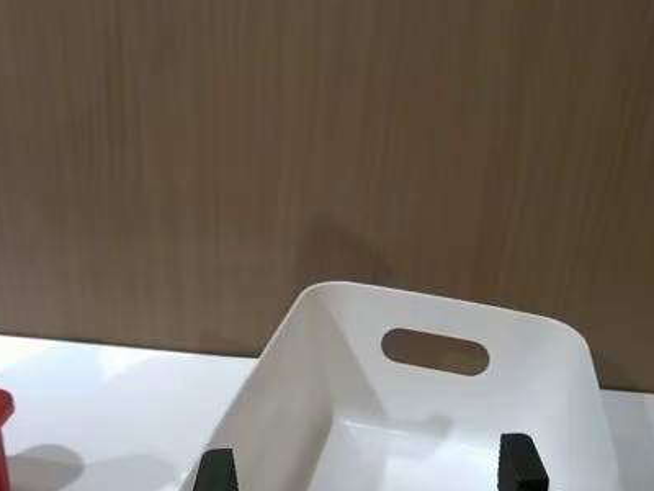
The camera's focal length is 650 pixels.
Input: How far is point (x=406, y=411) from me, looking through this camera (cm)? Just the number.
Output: 48.2
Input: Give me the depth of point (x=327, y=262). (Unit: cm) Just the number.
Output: 53.6
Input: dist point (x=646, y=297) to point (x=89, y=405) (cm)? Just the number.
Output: 46.2
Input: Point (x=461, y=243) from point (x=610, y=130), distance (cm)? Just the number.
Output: 14.1
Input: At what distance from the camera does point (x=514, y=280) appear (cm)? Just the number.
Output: 53.1
